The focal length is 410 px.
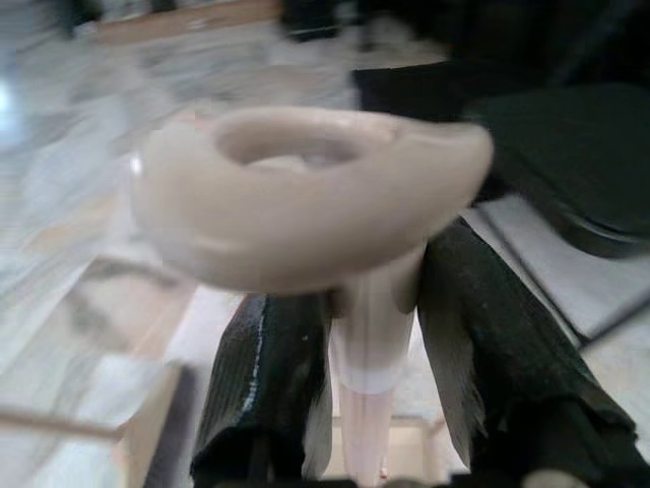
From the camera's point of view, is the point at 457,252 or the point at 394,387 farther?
the point at 394,387

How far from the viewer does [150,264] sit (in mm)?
1069

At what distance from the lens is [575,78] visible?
0.856 meters

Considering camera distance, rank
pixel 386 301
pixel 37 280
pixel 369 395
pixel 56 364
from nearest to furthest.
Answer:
pixel 386 301, pixel 369 395, pixel 56 364, pixel 37 280

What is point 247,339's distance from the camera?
0.070 metres

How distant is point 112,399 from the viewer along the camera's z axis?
2.736 feet

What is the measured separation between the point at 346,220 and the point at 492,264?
0.026m

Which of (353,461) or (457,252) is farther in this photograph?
(353,461)

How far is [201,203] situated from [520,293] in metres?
0.057

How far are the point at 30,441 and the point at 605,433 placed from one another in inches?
39.83

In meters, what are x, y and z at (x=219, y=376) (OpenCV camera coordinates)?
(-0.017, 0.022, 0.065)

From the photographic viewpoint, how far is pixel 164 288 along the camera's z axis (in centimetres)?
101.2

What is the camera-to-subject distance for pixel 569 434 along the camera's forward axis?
61 mm

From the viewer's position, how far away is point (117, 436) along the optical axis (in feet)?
1.869

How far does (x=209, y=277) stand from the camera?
0.244 ft

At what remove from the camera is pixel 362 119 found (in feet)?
0.244

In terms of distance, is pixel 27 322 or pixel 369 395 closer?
pixel 369 395

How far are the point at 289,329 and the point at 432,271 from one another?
0.094 feet

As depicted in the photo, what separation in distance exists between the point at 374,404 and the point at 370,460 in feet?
0.142

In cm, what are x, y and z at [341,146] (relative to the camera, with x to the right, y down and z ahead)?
(0.3, -1.7, 7.5)

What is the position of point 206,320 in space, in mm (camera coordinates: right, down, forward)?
(-273, 190, 946)

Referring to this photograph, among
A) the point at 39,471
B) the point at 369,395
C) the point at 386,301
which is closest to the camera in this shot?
the point at 386,301
